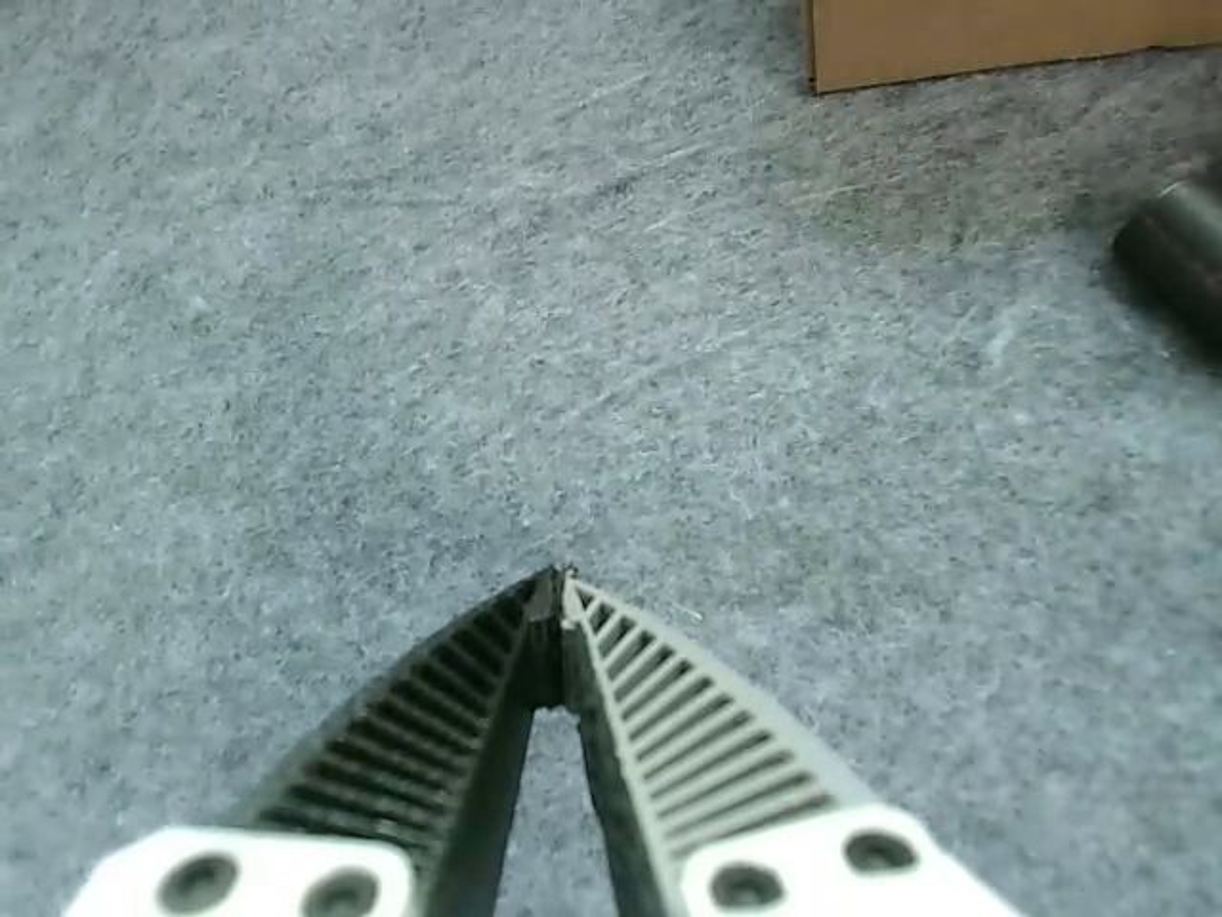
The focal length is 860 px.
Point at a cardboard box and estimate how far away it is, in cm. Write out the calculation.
Position in the image: (867, 42)
Endpoints: (810, 45), (1165, 45)
Size in pixels = 1165 − 810 = 355 px
Real size ≈ 6.8 cm
Distance = focal length × real size ÷ size in pixels = 860 × 6.8 ÷ 355 = 16.5 cm
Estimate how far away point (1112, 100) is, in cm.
17.0
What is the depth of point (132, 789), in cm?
18.2
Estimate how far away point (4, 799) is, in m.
0.19
